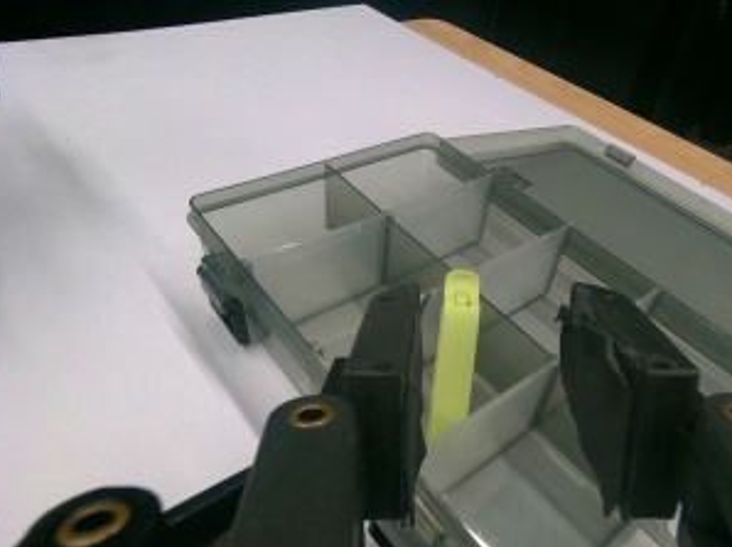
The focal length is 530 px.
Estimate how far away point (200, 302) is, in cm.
23.2
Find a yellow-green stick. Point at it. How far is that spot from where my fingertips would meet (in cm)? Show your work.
Where the fingertips would meet: at (490, 335), depth ≈ 11.2 cm
Yellow-green stick: at (453, 356), depth ≈ 18.7 cm
Forward = object depth − fingertip depth = 18.7 − 11.2 = 7.5 cm
Right of the fingertips ≈ -0.7 cm
Down from the fingertips ≈ 1.3 cm
Distance = √(forward² + right² + down²) = √(7.5² + (-0.7)² + 1.3²) = 7.6 cm
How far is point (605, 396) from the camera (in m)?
0.081
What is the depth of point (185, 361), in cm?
20.8
